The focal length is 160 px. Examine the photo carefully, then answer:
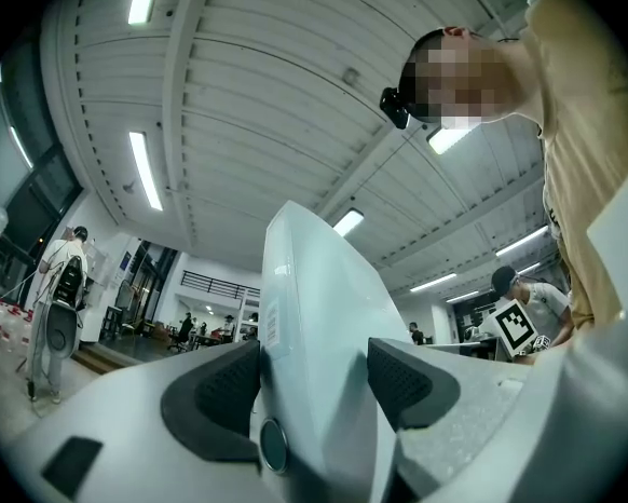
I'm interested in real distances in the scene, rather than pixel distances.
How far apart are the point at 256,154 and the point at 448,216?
2.984 metres

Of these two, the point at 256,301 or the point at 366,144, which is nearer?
the point at 366,144

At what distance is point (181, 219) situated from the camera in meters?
2.342

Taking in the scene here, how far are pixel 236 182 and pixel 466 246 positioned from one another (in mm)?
4575

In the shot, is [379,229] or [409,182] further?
[379,229]

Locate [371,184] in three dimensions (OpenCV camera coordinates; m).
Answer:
(0.733, -0.873, 1.952)

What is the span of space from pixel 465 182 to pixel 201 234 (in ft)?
15.464

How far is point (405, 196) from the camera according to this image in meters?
2.061

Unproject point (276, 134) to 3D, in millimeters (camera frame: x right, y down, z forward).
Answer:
(-392, -1220, 1491)

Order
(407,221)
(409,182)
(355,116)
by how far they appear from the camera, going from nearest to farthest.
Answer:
(355,116) < (409,182) < (407,221)

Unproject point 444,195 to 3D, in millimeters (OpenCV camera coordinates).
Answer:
(1867, -828, 1924)

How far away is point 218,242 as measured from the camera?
3301 millimetres

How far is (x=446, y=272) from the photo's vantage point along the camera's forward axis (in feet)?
12.851

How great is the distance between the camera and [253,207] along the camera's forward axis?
7.967ft

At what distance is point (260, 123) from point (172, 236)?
10.604 feet

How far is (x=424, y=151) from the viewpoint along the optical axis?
1468 millimetres

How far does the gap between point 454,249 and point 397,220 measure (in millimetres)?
1897

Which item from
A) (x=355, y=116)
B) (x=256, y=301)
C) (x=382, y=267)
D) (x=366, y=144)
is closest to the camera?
(x=355, y=116)

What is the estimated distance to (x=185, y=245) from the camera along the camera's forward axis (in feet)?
10.330

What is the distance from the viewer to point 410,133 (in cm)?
133.4

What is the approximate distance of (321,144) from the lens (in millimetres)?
1573

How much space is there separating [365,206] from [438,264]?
9.685 feet
